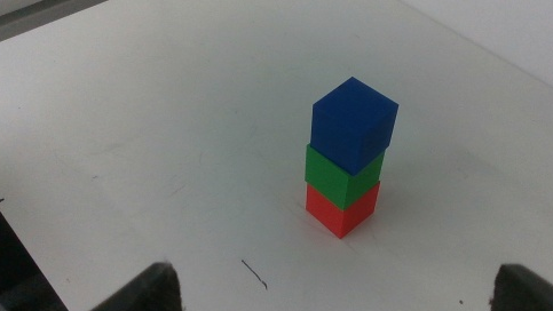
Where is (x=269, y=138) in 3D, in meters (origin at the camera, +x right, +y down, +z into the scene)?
(-0.008, -0.019, 0.597)

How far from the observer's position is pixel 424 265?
0.49 m

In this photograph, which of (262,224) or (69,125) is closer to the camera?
(262,224)

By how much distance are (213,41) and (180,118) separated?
15.1 cm

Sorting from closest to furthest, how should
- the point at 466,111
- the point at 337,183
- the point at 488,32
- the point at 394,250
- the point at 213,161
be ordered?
the point at 337,183 → the point at 394,250 → the point at 213,161 → the point at 466,111 → the point at 488,32

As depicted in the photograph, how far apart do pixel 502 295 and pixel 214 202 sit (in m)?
0.45

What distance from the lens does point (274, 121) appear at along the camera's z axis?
61.5 cm

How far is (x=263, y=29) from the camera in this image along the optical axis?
73.7cm

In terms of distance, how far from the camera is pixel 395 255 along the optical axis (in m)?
0.49

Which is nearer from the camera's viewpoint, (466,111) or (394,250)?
(394,250)

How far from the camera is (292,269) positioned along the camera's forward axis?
486mm

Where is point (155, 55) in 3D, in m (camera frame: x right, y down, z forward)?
(-0.159, -0.132, 0.698)

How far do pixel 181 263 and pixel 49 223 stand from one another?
141mm

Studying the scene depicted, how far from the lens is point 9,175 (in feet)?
1.85

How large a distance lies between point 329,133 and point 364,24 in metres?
0.38

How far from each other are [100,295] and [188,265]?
7.9 centimetres

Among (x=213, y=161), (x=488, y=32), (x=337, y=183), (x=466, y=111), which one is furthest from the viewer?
(x=488, y=32)

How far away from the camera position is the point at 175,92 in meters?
0.65

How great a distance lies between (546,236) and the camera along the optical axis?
0.52m

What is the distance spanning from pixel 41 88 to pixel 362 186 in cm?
42.4

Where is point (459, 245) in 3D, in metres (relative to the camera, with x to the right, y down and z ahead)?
(0.181, 0.089, 0.503)

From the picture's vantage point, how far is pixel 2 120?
2.029ft

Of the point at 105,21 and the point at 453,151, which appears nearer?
the point at 453,151
